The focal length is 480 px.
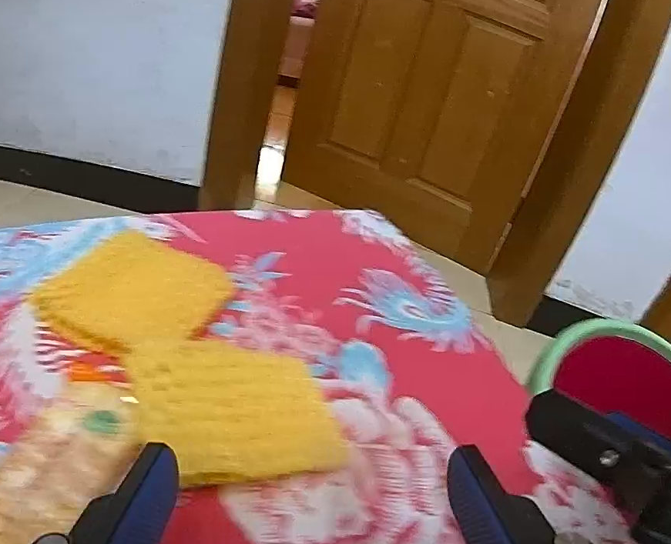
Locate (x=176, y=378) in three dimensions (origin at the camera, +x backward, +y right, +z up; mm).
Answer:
(-161, -57, -38)

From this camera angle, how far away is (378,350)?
0.253 meters

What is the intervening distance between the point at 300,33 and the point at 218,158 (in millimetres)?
1288

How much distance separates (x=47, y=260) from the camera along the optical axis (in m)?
0.243

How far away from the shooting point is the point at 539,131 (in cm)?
122.2

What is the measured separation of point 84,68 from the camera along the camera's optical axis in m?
1.080

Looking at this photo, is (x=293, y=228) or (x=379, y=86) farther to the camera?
(x=379, y=86)

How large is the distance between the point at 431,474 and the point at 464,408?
0.050 m

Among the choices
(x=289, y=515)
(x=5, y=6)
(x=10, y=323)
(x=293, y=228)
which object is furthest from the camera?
(x=5, y=6)

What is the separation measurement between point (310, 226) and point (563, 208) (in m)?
0.979

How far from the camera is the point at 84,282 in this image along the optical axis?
0.211m

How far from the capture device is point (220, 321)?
0.240 metres

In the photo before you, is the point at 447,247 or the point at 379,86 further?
the point at 447,247

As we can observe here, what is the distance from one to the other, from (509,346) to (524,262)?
0.233 meters

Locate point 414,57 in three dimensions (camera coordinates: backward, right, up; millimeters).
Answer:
(-1292, 236, 641)

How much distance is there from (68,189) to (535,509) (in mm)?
1521

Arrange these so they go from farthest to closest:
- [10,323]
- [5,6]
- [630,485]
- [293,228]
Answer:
[5,6] → [293,228] → [10,323] → [630,485]

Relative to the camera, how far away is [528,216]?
127.4cm

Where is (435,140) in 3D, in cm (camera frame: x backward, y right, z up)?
(-138.0, 30.2, 40.3)

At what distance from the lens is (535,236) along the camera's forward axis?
1211mm

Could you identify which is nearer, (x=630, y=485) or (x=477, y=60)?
(x=630, y=485)

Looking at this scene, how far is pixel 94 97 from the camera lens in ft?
3.698

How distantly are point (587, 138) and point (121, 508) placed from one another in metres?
1.214
